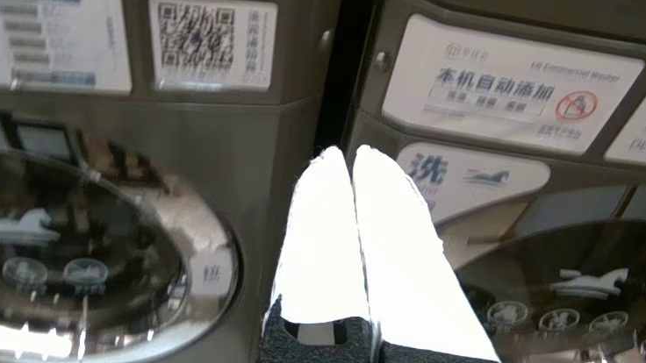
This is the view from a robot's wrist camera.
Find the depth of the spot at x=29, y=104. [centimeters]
49.7 centimeters
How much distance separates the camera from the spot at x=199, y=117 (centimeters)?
53.2 centimeters
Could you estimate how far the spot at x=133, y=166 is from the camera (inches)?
22.9 inches
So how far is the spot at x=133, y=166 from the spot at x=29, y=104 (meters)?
0.119 meters
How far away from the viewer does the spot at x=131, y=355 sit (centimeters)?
86.0 centimeters
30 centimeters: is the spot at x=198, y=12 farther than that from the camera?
Yes
